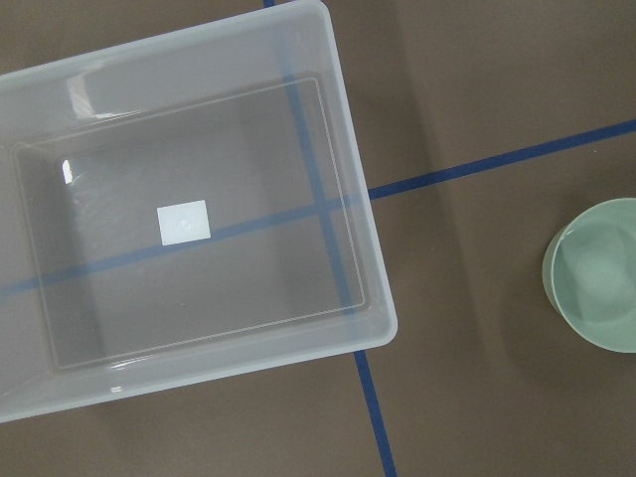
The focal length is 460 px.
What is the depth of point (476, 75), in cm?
40.8
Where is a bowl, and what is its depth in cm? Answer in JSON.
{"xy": [596, 288], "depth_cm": 39.9}
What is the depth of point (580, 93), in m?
0.402
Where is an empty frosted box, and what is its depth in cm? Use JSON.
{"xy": [188, 219], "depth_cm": 41.9}
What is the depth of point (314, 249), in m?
0.413
